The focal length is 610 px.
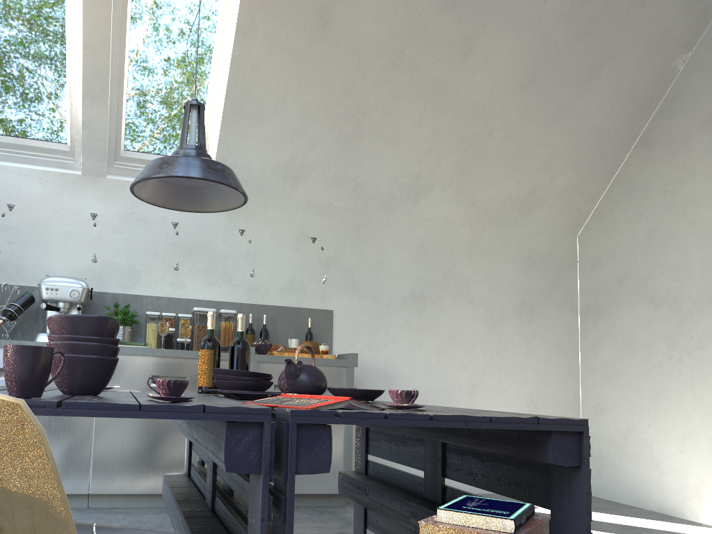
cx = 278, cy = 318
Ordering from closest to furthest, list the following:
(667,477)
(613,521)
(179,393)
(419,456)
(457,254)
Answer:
(179,393), (419,456), (613,521), (667,477), (457,254)

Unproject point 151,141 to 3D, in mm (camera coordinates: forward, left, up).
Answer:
(4680, 983, 1365)

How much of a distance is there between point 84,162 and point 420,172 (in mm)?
2653

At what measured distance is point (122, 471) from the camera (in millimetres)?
3946

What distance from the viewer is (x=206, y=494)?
202 cm

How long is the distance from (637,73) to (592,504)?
3413 mm

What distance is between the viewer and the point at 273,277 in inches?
193

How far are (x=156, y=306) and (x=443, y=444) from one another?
2956 mm

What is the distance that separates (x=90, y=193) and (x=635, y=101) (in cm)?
436

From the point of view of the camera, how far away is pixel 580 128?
4.95 metres

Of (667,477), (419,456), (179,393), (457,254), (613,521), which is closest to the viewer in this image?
(179,393)

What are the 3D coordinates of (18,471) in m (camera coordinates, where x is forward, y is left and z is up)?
(0.80, 0.35, -0.20)

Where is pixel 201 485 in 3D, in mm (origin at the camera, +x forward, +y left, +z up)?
(2227, 298, -611)

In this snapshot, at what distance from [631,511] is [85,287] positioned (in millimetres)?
4394

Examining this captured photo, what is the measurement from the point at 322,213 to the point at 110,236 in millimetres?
1724

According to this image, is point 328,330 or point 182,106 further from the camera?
point 328,330

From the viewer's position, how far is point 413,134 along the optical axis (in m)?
4.77

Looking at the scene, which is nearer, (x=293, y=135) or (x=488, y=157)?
(x=293, y=135)

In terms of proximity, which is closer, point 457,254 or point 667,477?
point 667,477

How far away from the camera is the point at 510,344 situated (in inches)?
213

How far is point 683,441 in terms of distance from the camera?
4.51m

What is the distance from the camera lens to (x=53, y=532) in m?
0.82

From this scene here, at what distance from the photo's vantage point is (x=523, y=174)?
516cm
